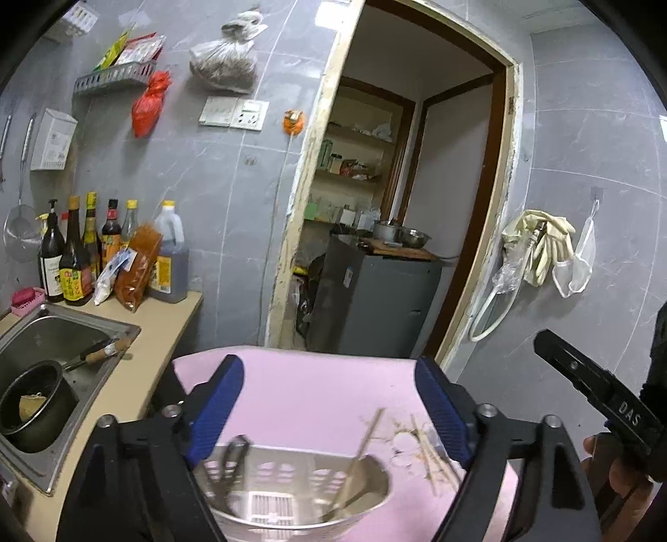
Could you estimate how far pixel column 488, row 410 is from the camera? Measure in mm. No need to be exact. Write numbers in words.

seventy-two millimetres

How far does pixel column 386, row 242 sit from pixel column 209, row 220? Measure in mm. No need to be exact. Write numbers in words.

nine hundred sixty-eight millimetres

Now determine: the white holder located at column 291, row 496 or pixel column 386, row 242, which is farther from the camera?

pixel column 386, row 242

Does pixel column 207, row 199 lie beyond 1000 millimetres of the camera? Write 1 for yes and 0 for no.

0

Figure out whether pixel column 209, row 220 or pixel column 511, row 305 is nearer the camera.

pixel column 209, row 220

